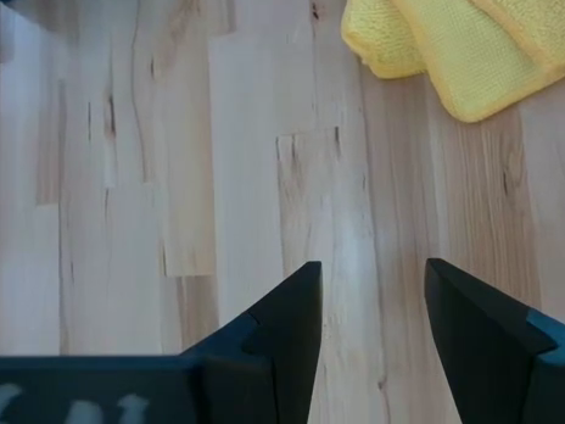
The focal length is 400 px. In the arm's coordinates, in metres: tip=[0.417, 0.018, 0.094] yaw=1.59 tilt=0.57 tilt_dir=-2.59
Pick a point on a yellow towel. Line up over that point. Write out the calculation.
Yellow towel: at (486, 74)
Going straight down, the gripper lands at: (416, 271)
Offset right in the picture ≈ 0.039 m
Offset up in the picture ≈ 0.090 m
Picture right, in the arm's axes = (cos(yaw), sin(yaw)) = (cos(1.59), sin(1.59)) = (-0.019, 1.000)
Picture up, in the arm's axes = (-sin(yaw), cos(yaw)) = (-1.000, -0.019)
Move = offset right × picture right + offset up × picture up = 0.039 × (-0.019, 1.000) + 0.090 × (-1.000, -0.019) = (-0.091, 0.037) m
Goal = tip + move = (0.417, 0.018) + (-0.091, 0.037) = (0.326, 0.055) m
Distance to move = √((-0.091)² + 0.037²) = 0.098 m
Lined up already (within 0.02 m)? 0.098 ≥ 0.02, so no
